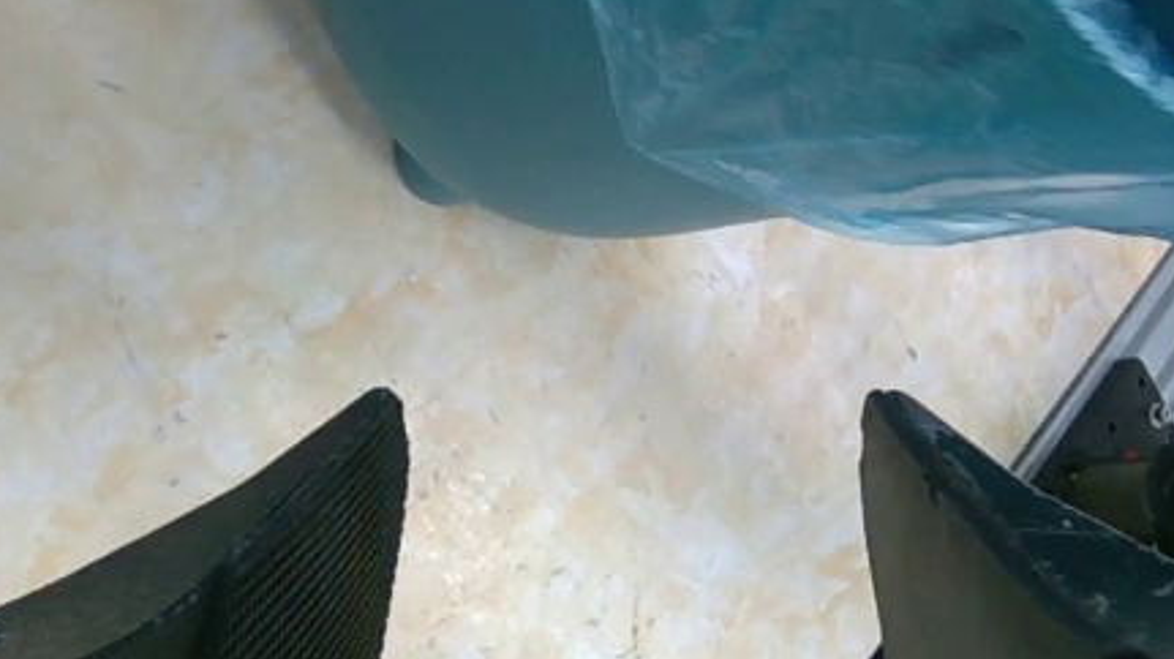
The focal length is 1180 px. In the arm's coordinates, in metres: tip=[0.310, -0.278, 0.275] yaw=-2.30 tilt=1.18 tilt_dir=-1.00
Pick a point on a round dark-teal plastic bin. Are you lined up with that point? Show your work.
Round dark-teal plastic bin: at (467, 25)
Spot straight below the gripper: (162, 491)
Offset right in the image ≈ 0.040 m
Offset up in the image ≈ 0.119 m
Image right, in the arm's axes = (cos(yaw), sin(yaw)) = (cos(-2.30), sin(-2.30)) = (-0.666, -0.746)
Image up, in the arm's axes = (-sin(yaw), cos(yaw)) = (0.746, -0.666)
Move = offset right × image right + offset up × image up = 0.040 × (-0.666, -0.746) + 0.119 × (0.746, -0.666) = (0.062, -0.109) m
Target = tip + move = (0.310, -0.278) + (0.062, -0.109) = (0.372, -0.387) m
Distance to move = √(0.062² + (-0.109)²) = 0.125 m
Lined up (within 0.02 m)? 0.125 ≥ 0.02, so no
